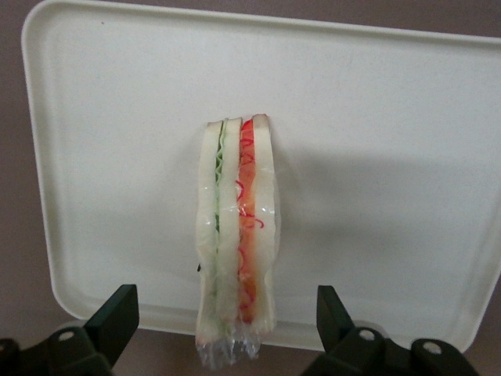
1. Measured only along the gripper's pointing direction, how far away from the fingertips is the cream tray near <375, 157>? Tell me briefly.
Approx. 8.0 cm.
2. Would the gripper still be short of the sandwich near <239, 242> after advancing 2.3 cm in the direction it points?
no
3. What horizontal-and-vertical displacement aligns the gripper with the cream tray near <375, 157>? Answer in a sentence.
The move is 10.6 cm to the right and 6.7 cm up.
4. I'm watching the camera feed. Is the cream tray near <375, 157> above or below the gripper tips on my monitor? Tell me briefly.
In the shot, the cream tray near <375, 157> is above the gripper tips.
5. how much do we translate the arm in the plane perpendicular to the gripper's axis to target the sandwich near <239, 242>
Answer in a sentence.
Move 0.5 cm to the right and 2.3 cm up to align with the sandwich near <239, 242>.
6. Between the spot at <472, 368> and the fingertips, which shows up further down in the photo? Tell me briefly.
The spot at <472, 368> is further down in the photo.
